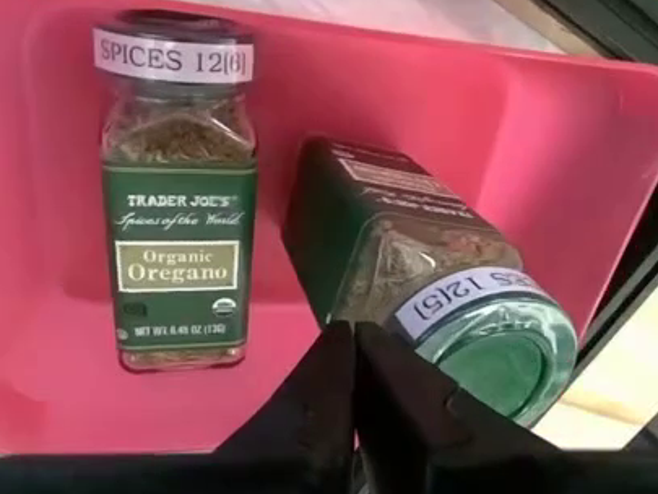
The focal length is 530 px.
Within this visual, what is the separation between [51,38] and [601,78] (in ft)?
0.581

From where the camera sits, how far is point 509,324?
115 millimetres

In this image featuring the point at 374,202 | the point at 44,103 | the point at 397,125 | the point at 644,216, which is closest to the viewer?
the point at 374,202

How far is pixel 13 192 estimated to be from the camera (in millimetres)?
166

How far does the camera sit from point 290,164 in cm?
19.5

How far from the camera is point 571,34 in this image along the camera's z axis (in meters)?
0.196

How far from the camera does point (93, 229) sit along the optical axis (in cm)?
18.8

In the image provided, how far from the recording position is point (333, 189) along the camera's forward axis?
16.1cm

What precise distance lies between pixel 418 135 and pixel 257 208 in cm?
6.7

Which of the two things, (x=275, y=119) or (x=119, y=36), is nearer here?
(x=119, y=36)

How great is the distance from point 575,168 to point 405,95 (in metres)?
0.072

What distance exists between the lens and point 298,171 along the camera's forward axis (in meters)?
0.195

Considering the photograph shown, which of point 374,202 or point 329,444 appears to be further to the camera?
point 374,202

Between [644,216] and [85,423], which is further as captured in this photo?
[644,216]

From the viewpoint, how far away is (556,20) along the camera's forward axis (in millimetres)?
192

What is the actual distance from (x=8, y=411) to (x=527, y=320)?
5.60 inches

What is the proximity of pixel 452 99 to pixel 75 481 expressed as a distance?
0.189 m

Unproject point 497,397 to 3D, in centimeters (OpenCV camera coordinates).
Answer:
(3.9, 3.5, 12.5)

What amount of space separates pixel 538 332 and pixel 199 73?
0.102 meters

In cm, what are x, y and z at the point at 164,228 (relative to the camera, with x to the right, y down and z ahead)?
(-4.6, -0.5, 14.6)

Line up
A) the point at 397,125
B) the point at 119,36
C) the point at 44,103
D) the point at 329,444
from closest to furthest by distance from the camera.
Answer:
the point at 329,444 < the point at 119,36 < the point at 44,103 < the point at 397,125

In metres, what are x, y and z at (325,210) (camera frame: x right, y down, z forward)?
(-0.001, -0.011, 0.164)

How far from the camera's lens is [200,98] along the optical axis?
0.451ft
